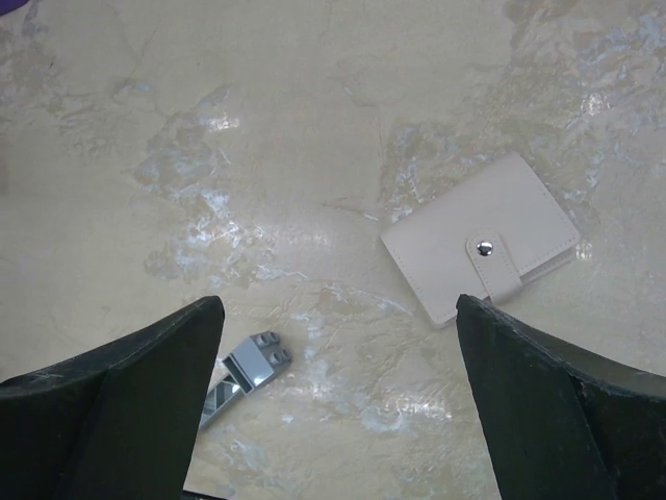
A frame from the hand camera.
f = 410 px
fingertip-to-small metal snap lateral offset - right 9.1cm
